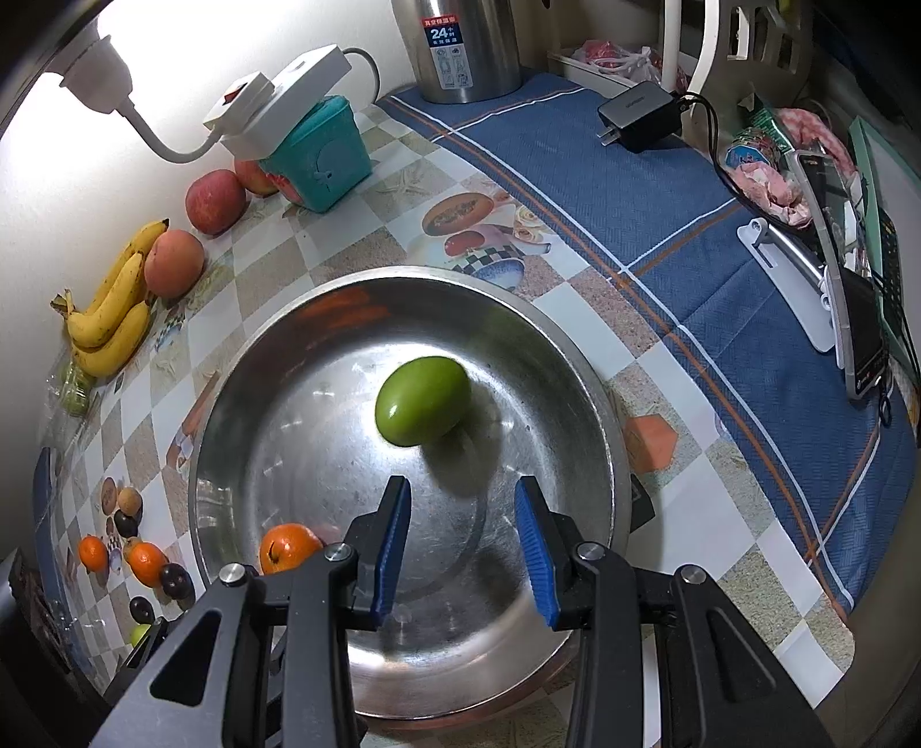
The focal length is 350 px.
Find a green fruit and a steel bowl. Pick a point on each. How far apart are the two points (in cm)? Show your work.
Green fruit: at (423, 398), depth: about 15.4 cm
Steel bowl: at (289, 445), depth: about 19.6 cm
Offset across the image: about 9.3 cm
Depth offset = 19.6 - 15.4 = 4.2 cm
Distance = sqrt(offset across the image^2 + depth offset^2) = sqrt(9.3^2 + 4.2^2) = 10.2 cm
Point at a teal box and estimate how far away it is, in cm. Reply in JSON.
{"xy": [321, 159], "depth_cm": 22.0}
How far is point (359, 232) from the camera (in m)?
0.243
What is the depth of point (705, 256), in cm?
18.3
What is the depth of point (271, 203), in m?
0.296
